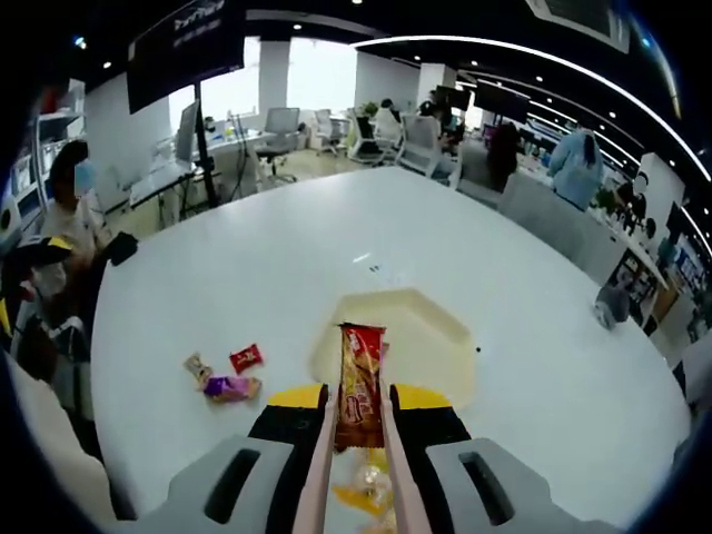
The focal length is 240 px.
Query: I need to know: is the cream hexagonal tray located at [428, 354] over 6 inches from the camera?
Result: Yes.
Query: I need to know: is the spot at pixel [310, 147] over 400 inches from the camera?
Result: No.
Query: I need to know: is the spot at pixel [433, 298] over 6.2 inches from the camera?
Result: Yes.
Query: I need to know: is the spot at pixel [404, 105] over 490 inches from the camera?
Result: No.
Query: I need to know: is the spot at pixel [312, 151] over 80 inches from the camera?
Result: Yes.
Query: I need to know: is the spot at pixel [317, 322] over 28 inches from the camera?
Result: No.
